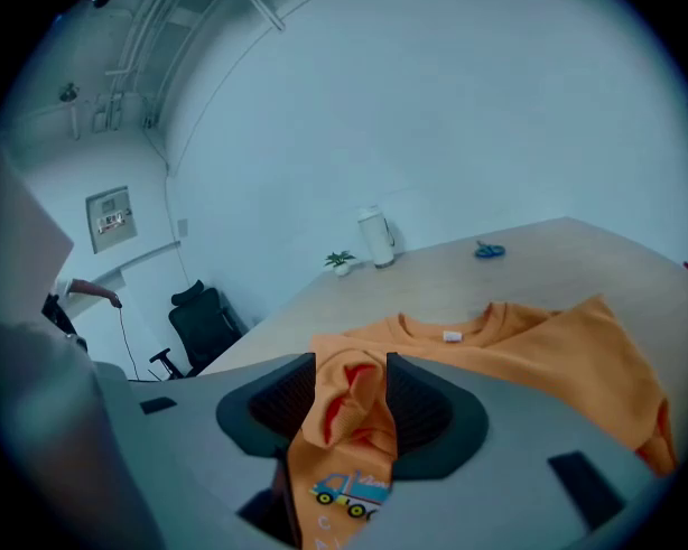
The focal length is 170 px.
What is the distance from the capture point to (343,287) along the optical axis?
1.659 ft

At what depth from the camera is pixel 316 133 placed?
53.3 cm

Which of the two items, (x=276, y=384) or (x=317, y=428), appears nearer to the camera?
(x=276, y=384)

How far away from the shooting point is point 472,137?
0.342 metres

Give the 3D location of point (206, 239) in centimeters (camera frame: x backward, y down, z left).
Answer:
(-119.0, -29.5, 115.1)

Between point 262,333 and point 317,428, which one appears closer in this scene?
point 317,428

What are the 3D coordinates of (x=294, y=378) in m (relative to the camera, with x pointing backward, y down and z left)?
(-0.074, 0.050, 0.025)

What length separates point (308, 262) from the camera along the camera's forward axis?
80.9 centimetres

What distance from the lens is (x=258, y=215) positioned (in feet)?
2.718

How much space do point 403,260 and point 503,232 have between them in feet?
1.102

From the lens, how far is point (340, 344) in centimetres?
22.8

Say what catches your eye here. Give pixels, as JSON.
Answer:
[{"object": "orange cloth", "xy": [349, 406]}]

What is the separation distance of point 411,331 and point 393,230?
1.452ft

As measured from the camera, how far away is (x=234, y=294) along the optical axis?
4.306 feet

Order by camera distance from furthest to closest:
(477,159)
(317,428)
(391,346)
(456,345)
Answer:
(477,159) → (391,346) → (456,345) → (317,428)

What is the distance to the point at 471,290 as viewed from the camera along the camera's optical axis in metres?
0.250

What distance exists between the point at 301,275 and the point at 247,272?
1.663 feet

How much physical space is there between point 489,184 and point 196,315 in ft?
6.572
